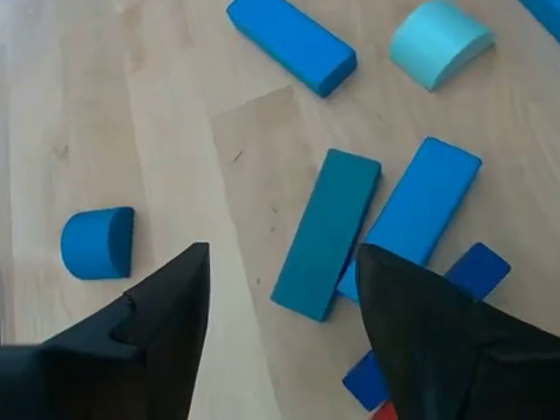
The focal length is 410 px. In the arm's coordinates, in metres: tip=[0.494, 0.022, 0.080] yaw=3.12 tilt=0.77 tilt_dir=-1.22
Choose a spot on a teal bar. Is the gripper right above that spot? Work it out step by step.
Teal bar: pixel (326, 232)
Going straight down, the gripper lands at: (329, 295)
Offset right in the picture ≈ 0.001 m
Offset up in the picture ≈ 0.027 m
Picture right, in the arm's axes = (cos(yaw), sin(yaw)) = (cos(3.12), sin(3.12)) = (-1.000, 0.022)
Picture up, in the arm's axes = (-sin(yaw), cos(yaw)) = (-0.022, -1.000)
Move = offset right × picture right + offset up × picture up = 0.001 × (-1.000, 0.022) + 0.027 × (-0.022, -1.000) = (-0.002, -0.027) m
New position = tip + move = (0.494, 0.022) + (-0.002, -0.027) = (0.492, -0.005) m
Length of the move = √((-0.002)² + (-0.027)²) = 0.027 m
Lined up (within 0.02 m)? 0.027 ≥ 0.02, so no
